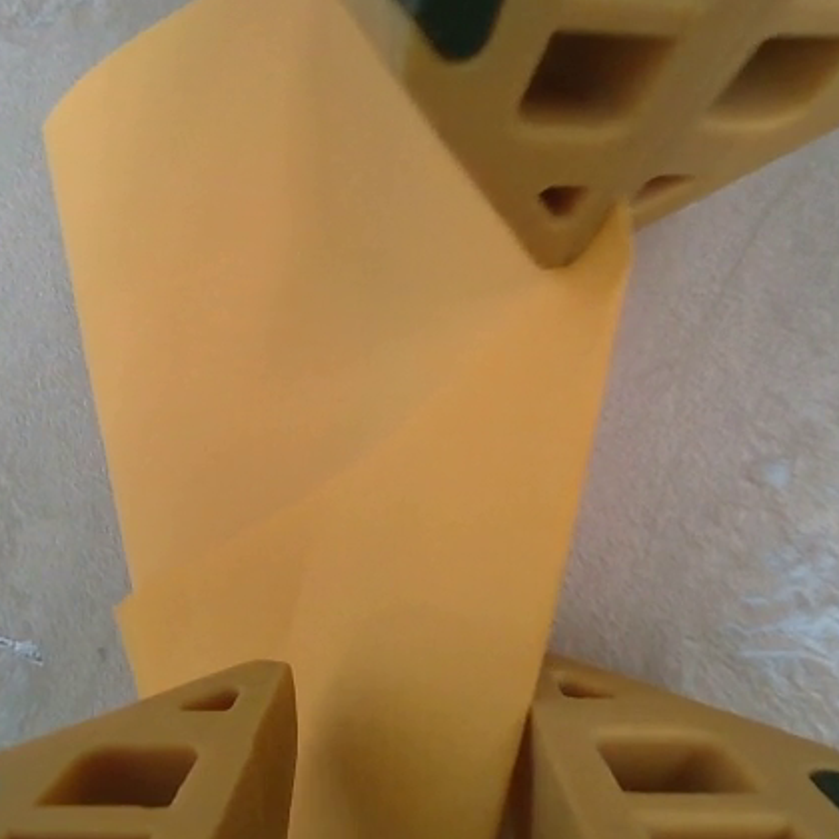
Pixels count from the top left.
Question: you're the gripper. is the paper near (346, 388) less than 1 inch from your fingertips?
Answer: No

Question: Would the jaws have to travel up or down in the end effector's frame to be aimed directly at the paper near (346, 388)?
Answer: Up

